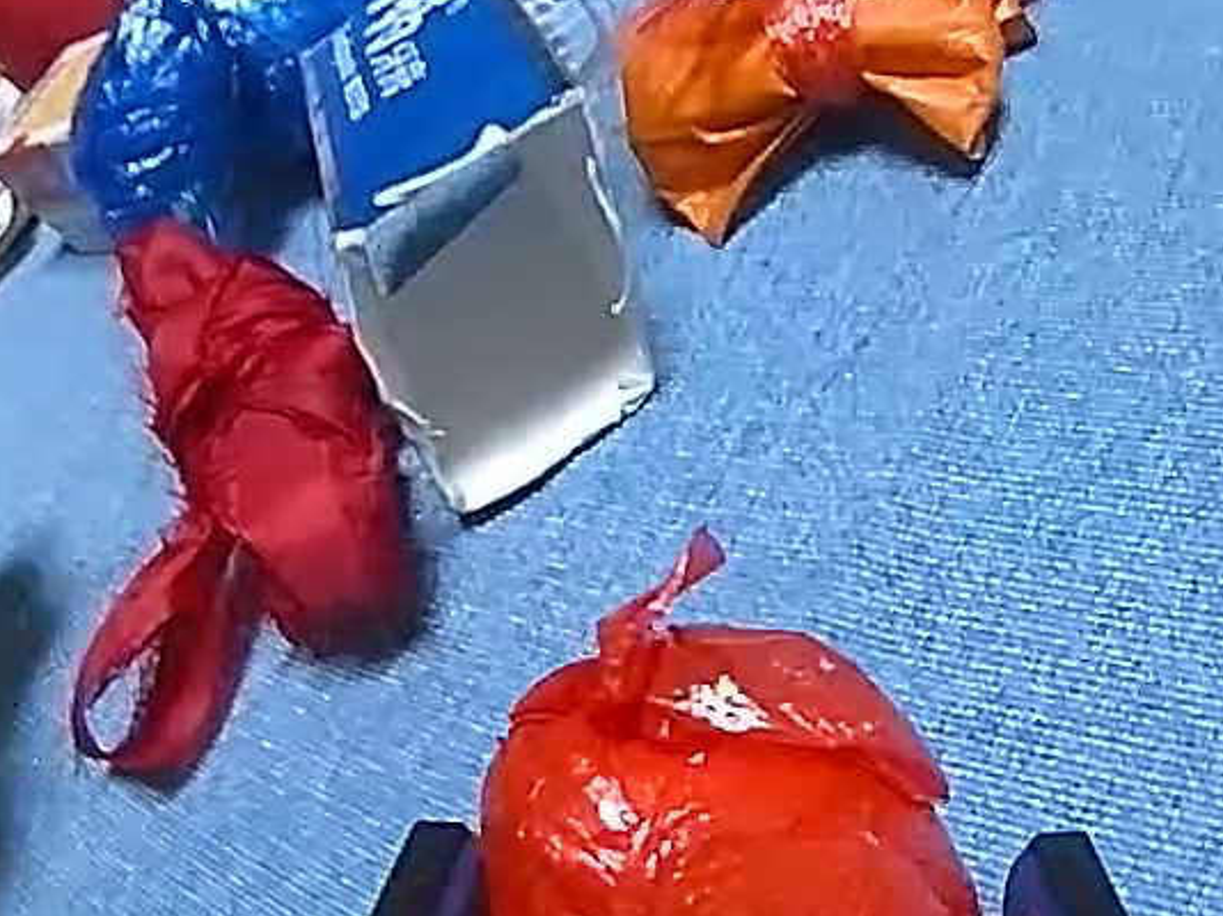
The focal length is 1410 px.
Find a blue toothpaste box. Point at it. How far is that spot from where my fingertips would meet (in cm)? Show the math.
Where the fingertips would meet: at (740, 865), depth ≈ 12.9 cm
Blue toothpaste box: at (475, 230), depth ≈ 18.9 cm
Ahead = object depth - fingertip depth = 18.9 - 12.9 = 6.0 cm
Right of the fingertips ≈ -3.6 cm
Down from the fingertips ≈ -7.1 cm
Distance = √(ahead² + right² + down²) = √(6.0² + (-3.6)² + (-7.1)²) = 10.0 cm
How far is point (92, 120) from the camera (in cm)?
27.9
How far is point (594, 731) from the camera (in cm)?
12.2
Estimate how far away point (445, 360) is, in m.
0.201
